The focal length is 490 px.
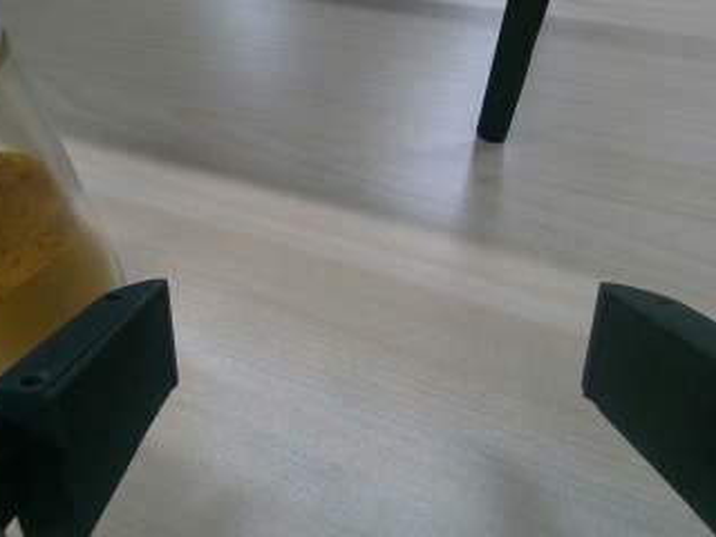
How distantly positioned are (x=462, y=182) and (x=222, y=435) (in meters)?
0.154

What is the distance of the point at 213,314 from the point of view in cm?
17.9

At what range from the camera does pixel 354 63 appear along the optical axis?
12.14 inches

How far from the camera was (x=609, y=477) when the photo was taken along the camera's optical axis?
5.76 inches

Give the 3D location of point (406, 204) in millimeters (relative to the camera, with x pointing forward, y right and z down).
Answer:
(222, 21, -29)

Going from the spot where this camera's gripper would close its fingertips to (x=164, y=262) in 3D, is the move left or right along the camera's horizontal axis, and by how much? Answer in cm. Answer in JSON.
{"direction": "left", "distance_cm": 8.2}

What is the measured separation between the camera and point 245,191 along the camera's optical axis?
0.737ft

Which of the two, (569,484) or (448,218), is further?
(448,218)

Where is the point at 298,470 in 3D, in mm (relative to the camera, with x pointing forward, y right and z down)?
(144, -18, 60)

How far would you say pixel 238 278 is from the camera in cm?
19.0

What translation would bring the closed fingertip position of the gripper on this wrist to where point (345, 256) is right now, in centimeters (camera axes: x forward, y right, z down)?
(8.7, -0.8, -1.1)

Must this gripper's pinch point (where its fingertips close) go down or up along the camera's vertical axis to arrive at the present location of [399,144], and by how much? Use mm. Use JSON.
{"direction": "up", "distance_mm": 70}

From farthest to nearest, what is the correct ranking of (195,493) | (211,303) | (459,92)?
1. (459,92)
2. (211,303)
3. (195,493)

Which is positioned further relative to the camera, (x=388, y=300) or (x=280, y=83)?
(x=280, y=83)

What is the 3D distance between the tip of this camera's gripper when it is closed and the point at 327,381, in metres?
0.061

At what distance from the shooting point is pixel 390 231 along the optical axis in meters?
0.210

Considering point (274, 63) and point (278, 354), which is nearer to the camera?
point (278, 354)

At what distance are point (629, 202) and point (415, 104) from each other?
0.122 metres

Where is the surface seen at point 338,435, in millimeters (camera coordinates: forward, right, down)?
(152, -6, 52)

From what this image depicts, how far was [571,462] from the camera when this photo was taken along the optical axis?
14.9 centimetres

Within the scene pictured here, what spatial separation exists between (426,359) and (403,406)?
20 millimetres

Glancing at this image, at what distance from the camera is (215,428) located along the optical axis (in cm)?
15.1

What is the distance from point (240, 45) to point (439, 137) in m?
0.162

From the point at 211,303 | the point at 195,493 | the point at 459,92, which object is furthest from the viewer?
the point at 459,92

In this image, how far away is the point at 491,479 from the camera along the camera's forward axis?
145 millimetres

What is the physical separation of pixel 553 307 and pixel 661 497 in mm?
68

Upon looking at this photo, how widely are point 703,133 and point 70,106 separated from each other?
1.138ft
